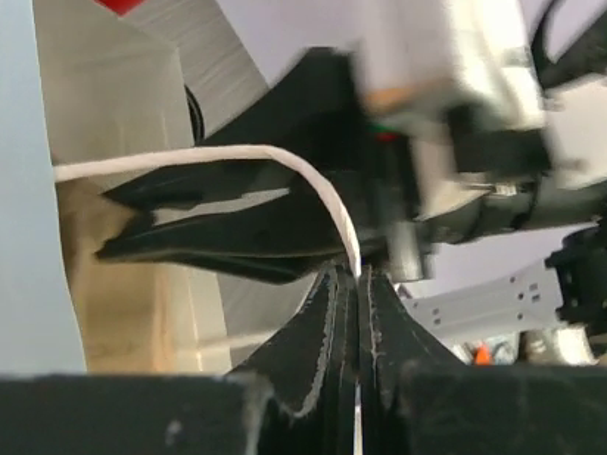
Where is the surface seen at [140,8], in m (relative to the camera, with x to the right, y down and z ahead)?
(-0.184, -0.250, 0.666)

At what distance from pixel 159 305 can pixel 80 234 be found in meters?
0.056

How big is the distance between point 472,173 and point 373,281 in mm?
31

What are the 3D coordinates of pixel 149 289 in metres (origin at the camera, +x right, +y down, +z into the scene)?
(-0.067, 0.027, 0.265)

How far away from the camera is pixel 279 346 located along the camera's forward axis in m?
0.089

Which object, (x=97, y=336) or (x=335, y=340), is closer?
(x=335, y=340)

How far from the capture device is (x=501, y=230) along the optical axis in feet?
0.733

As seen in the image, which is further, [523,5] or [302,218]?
[523,5]

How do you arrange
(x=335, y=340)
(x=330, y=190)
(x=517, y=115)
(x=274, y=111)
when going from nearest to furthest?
(x=335, y=340) → (x=517, y=115) → (x=330, y=190) → (x=274, y=111)

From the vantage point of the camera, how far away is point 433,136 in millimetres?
128

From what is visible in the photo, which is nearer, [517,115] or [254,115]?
[517,115]

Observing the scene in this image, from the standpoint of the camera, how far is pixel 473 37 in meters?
0.114

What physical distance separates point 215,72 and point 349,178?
60.9 cm

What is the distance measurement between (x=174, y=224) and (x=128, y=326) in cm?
7.1

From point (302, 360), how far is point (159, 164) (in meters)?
0.135

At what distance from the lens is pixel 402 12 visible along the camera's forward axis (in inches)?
4.70

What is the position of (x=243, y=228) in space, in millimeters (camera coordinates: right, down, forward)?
(-20, 0, 201)

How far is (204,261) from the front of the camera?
230 millimetres

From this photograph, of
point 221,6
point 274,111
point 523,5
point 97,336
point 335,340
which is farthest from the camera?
point 221,6

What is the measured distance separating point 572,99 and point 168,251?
15.0 centimetres

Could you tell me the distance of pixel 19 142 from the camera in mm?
183

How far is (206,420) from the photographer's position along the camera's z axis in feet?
0.109

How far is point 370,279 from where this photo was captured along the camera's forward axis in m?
0.123
